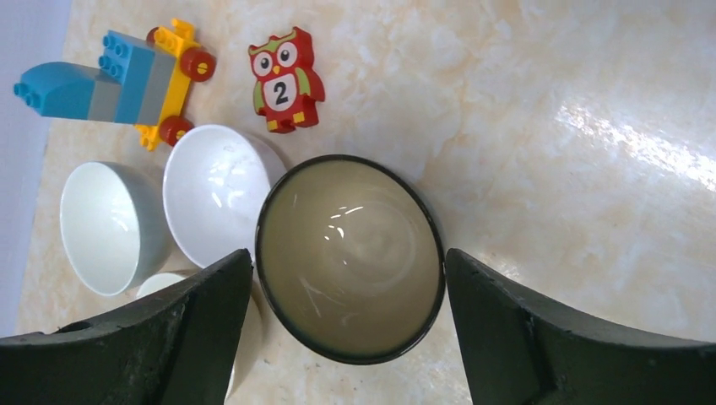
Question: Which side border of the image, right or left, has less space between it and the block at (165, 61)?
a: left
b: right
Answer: a: left

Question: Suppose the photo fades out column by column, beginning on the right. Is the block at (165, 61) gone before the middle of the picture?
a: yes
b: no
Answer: b: no

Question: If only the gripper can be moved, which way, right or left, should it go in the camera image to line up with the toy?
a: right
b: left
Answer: b: left

